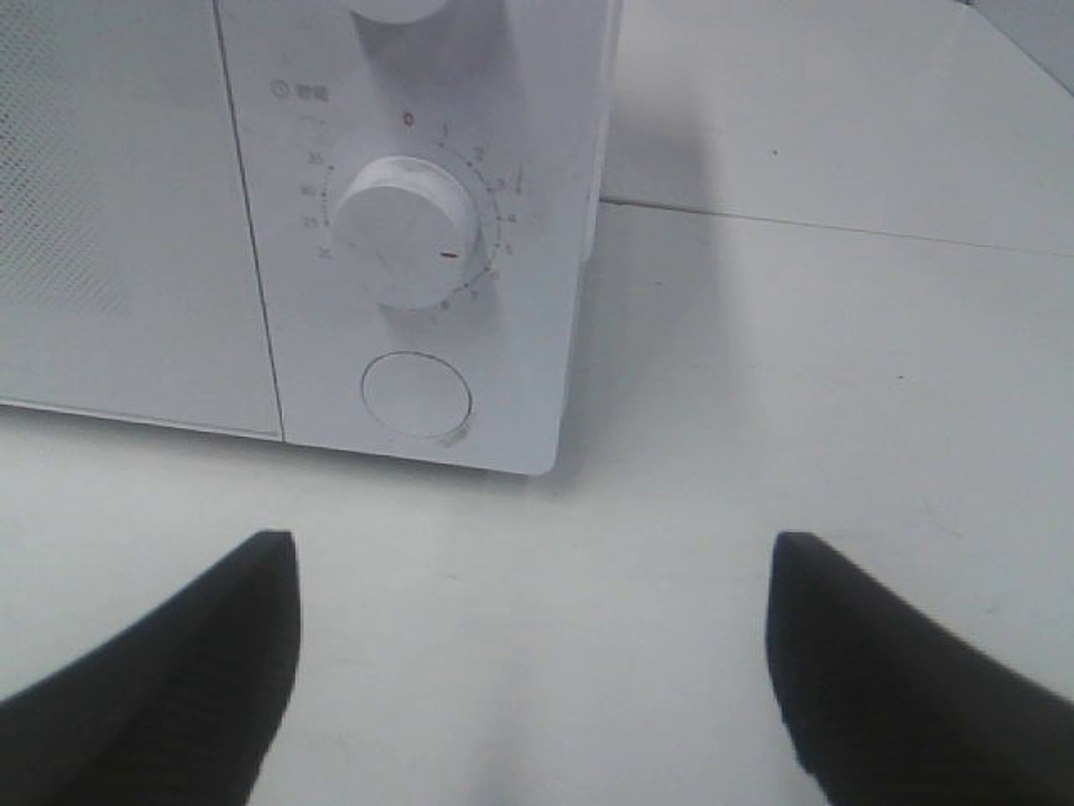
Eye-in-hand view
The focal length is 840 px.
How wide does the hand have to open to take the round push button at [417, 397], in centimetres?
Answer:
It measures about 3.5 centimetres.
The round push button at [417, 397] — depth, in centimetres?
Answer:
Maybe 26.7 centimetres.
